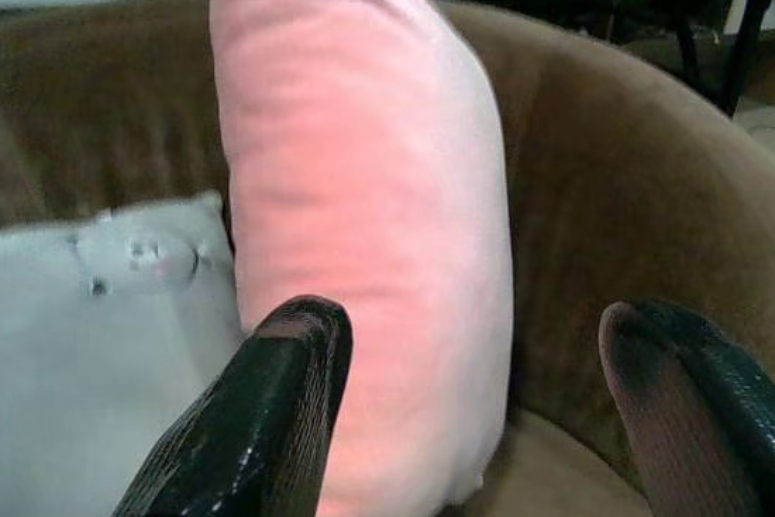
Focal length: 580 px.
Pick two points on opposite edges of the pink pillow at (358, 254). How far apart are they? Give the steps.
Actual size ≈ 17.5 cm
Endpoints: (236, 267), (507, 240)
Apparent size = √((507 - 236)² + (267 - 240)²) = 272 px
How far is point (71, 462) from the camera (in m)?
0.298
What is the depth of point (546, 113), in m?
0.518
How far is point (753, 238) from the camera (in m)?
0.426
